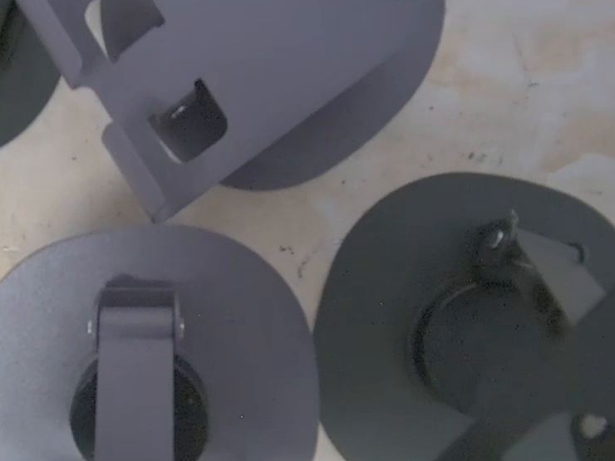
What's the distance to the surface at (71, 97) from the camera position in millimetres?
145 millimetres from the camera.
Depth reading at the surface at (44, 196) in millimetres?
I'd say 142 millimetres.
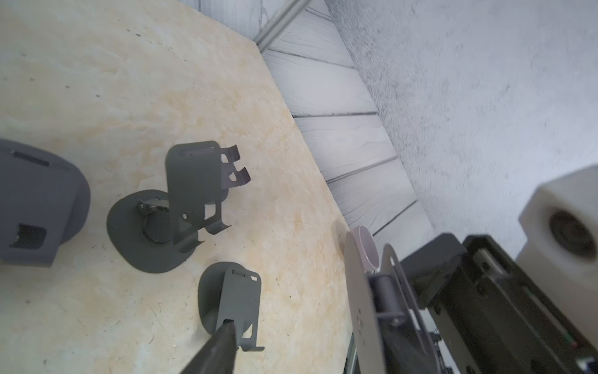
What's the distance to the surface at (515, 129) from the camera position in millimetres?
532 millimetres from the camera.
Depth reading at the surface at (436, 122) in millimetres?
I'd say 593 millimetres.
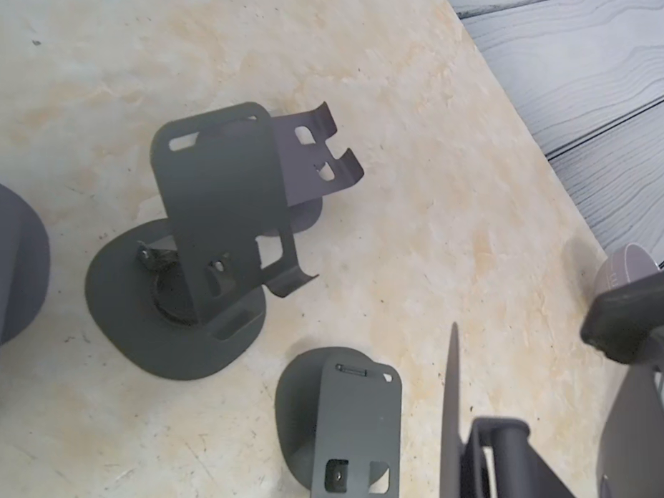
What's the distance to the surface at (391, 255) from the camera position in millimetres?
373 millimetres from the camera.
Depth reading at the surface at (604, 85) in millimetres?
I'd say 559 millimetres.
